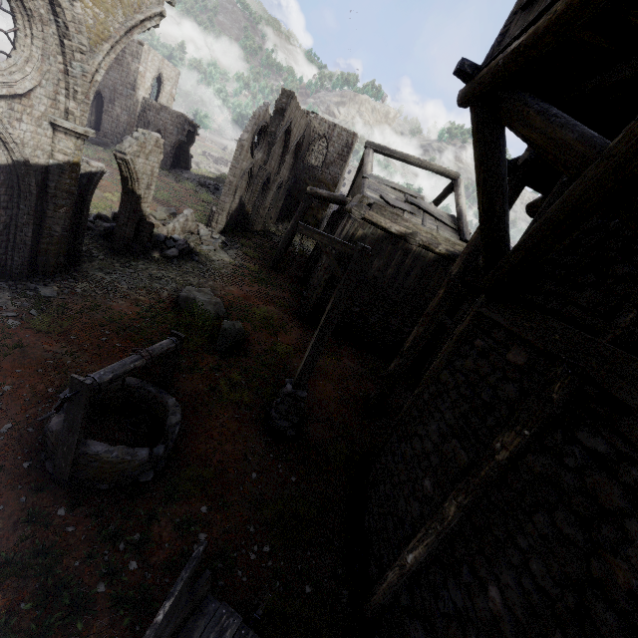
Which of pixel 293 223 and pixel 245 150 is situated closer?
pixel 293 223

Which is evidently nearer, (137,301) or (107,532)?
(107,532)

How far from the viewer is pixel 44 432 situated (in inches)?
200

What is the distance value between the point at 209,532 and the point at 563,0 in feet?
25.5

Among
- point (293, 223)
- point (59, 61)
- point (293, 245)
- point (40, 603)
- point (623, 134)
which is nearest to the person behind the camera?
point (623, 134)

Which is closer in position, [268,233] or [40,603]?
[40,603]

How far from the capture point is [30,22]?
21.4 ft

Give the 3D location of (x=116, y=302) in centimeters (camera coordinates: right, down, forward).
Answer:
(-600, -49, 944)

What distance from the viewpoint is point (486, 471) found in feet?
13.5

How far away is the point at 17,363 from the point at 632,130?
9641mm

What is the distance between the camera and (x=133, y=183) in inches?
440

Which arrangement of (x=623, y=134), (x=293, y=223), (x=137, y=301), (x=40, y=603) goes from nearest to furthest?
(x=623, y=134), (x=40, y=603), (x=137, y=301), (x=293, y=223)

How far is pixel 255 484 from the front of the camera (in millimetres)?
6289

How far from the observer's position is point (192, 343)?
9094 mm

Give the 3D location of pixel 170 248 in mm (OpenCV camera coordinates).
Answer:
(-6297, -2990, 13570)

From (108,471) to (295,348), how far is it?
718 cm

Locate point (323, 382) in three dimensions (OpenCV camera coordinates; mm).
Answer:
(144, 2036, 10258)

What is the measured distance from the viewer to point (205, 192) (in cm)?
3023

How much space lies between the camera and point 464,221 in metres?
13.9

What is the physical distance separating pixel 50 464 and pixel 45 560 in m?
1.40

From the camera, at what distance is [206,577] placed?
386 cm

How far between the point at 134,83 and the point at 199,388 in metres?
39.6

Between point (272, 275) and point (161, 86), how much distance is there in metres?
34.2
